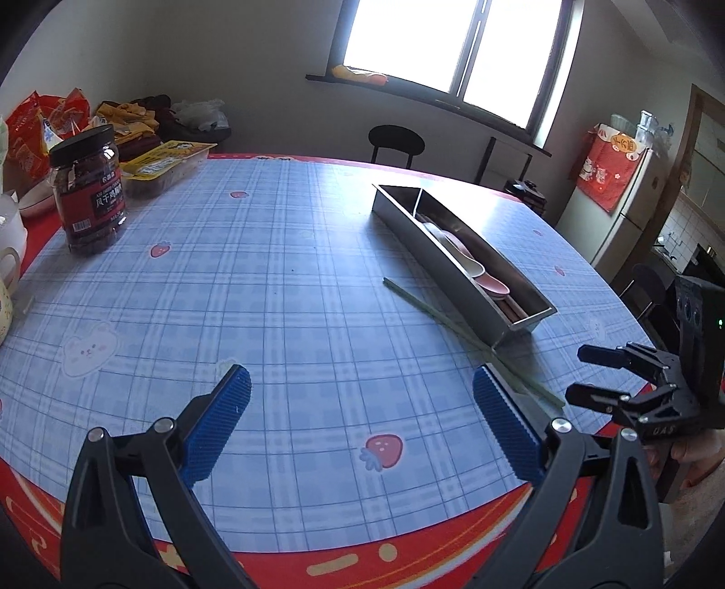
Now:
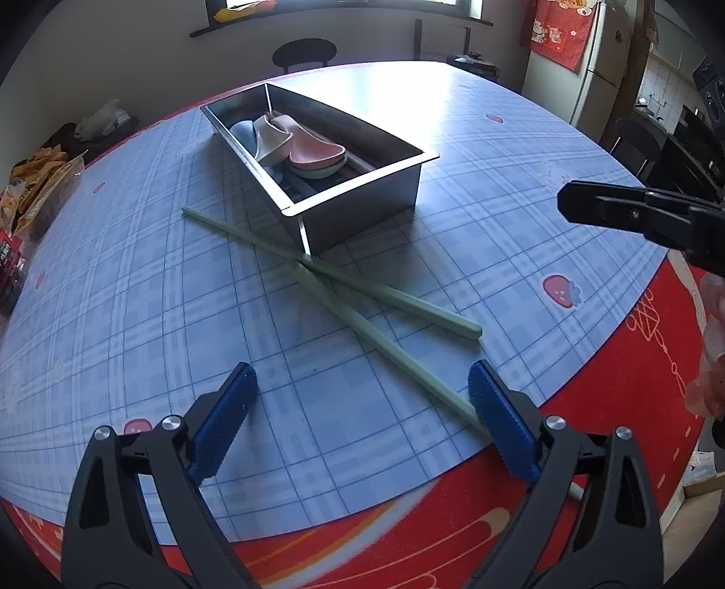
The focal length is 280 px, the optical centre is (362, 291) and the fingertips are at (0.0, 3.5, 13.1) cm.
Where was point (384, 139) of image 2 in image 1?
[526, 290]
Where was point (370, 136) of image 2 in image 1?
[517, 283]
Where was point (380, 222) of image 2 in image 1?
[516, 338]
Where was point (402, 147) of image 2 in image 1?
[537, 301]
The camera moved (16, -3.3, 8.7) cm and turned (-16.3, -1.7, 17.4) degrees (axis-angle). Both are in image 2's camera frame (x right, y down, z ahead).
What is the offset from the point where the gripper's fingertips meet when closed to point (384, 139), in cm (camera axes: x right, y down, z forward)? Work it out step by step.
In image 1: (526, 290)
Lens distortion: too large to triangulate
Depth ≈ 16.9 cm
Right of the camera ≈ 1.5 cm
Down from the camera ≈ -10.3 cm
From the fingertips = (right, down, depth) - fingertips = (1.5, -10.3, 16.9) - (0.0, 3.5, 13.1) = (1.5, -13.8, 3.8) cm
Between the fingers? no
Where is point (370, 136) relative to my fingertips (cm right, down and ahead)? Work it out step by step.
In image 1: (517, 283)
Lens distortion: too large to triangulate
Depth ≈ 17.9 cm
Right of the camera ≈ 0.6 cm
Down from the camera ≈ -11.1 cm
From the fingertips = (right, down, depth) - fingertips = (0.6, -11.1, 17.9) - (0.0, 3.5, 13.1) = (0.6, -14.6, 4.8) cm
Between the fingers? no
